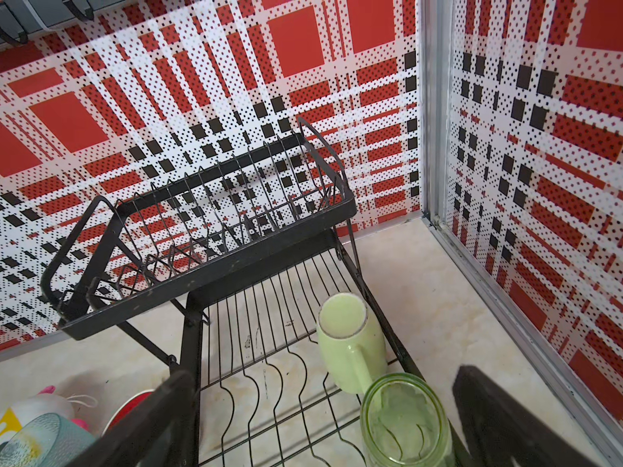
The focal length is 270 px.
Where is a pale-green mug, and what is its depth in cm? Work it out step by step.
Pixel: (350, 337)
Endpoints: (321, 354), (382, 332)
Size in the image = √((382 − 321)² + (354 − 332)²) = 65 px
Real size ≈ 7.3 cm
Distance from the camera = focal length × real size / size in the image = 270 × 7.3 / 65 = 30.3 cm
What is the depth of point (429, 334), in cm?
39.3
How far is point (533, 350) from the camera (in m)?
0.36
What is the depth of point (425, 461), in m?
0.17
